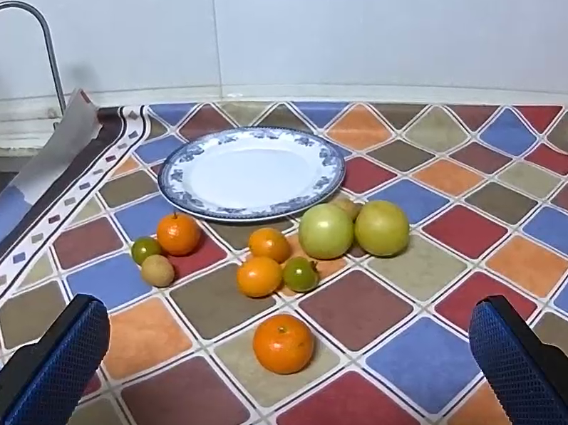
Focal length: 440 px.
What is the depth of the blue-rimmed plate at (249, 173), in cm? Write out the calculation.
Physical size ≈ 21.7 cm
Edges: (159, 174), (343, 174)
Apparent size = 343 - 159 = 184 px
Distance from the camera = focal length × physical size / apparent size = 440 × 21.7 / 184 = 51.9 cm
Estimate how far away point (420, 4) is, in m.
0.559
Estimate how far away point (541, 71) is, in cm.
58.2
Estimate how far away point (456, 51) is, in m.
0.585
